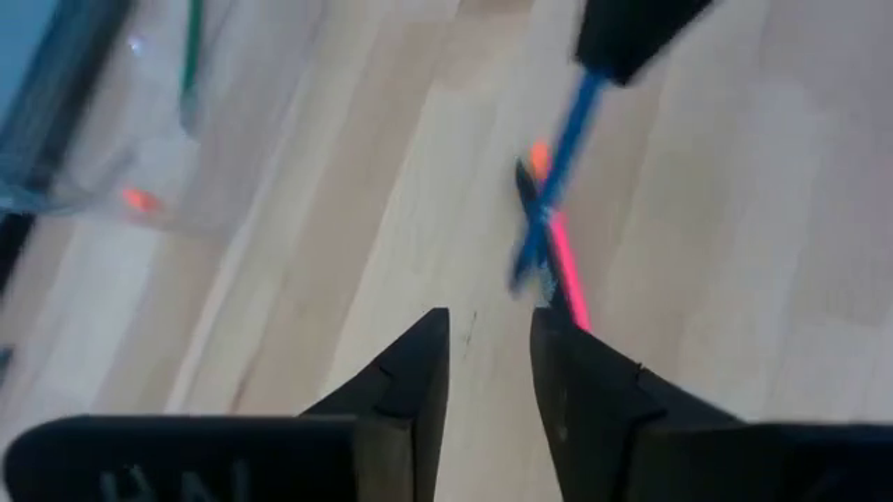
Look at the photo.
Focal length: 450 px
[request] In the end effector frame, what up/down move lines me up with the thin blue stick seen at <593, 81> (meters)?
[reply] up: 0.058 m
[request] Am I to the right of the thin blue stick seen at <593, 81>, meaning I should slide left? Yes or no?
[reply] no
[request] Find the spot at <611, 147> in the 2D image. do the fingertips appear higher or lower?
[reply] lower
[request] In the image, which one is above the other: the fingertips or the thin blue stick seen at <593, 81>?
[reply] the thin blue stick seen at <593, 81>
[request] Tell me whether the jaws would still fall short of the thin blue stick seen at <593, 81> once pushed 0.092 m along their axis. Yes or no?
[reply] no
